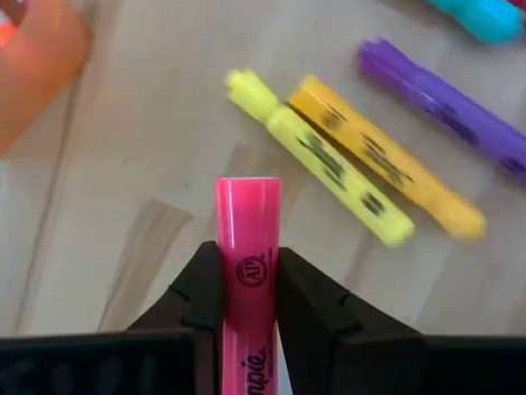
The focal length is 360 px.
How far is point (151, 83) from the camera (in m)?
0.207
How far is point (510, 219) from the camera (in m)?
0.194
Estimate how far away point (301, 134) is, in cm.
18.4
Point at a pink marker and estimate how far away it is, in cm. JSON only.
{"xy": [247, 196], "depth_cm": 9.0}
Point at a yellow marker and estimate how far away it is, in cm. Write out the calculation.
Pixel: (363, 198)
Edges: (229, 74), (405, 238)
Size in pixels = √((405 - 229)² + (238 - 74)²) = 241 px
Real size ≈ 12.5 cm
Depth = focal length × real size / size in pixels = 360 × 12.5 / 241 = 18.7 cm
